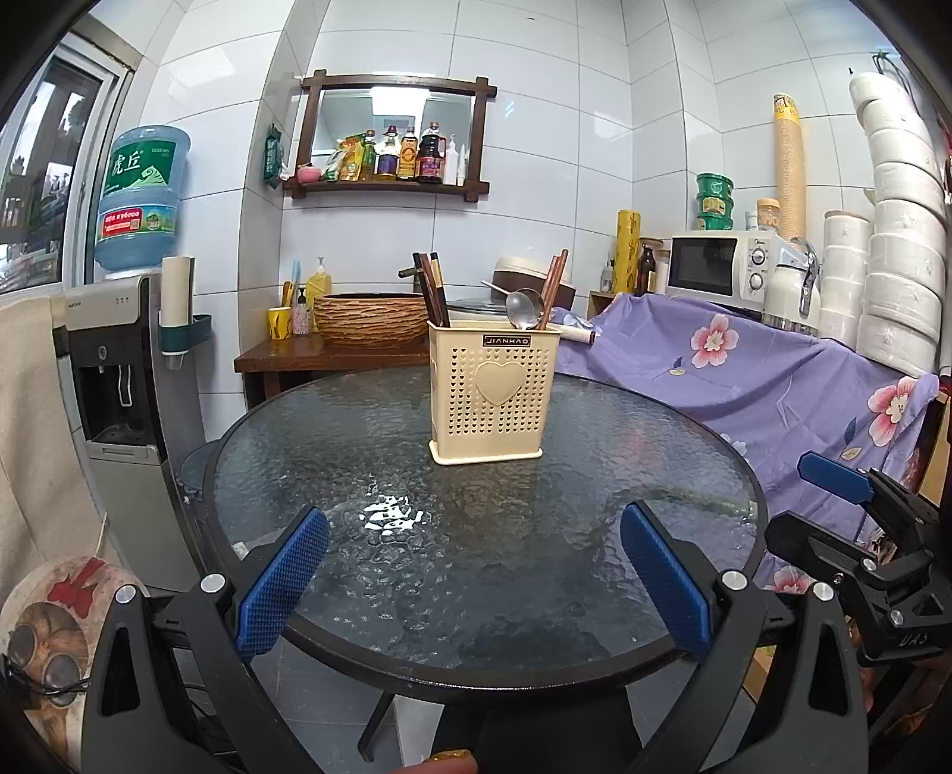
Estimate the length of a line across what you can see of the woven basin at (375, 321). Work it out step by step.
True span ~ 15.0 cm
Edges: (370, 293), (370, 348)
Apparent span = 348 - 293 = 55 px
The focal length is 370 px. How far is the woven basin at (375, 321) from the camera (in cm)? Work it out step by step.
Depth = focal length * true span / apparent span = 370 * 15.0 / 55 = 100.9 cm
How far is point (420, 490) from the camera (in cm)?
36.8
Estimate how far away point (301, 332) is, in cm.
116.2
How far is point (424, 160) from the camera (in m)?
1.086
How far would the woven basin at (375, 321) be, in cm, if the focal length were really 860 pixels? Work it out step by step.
Depth = focal length * true span / apparent span = 860 * 15.0 / 55 = 234.5 cm
